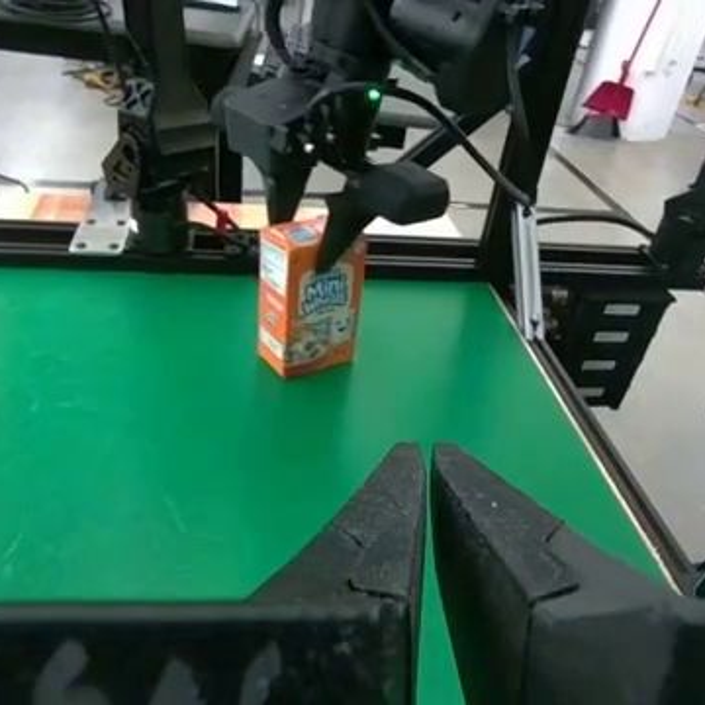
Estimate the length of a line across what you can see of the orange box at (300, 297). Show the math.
Actual size ≈ 8.2 cm
Edge pixels: (261, 296), (359, 299)
Size in the image = √((359 - 261)² + (299 - 296)²) = 98 px
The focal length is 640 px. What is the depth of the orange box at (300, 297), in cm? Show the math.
Distance = focal length × actual size / size in the image = 640 × 8.2 / 98 = 53.6 cm
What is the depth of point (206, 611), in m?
0.04
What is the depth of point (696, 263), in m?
0.76
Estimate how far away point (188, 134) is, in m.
0.58
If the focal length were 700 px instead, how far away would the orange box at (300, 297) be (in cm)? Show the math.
Distance = focal length × actual size / size in the image = 700 × 8.2 / 98 = 58.6 cm
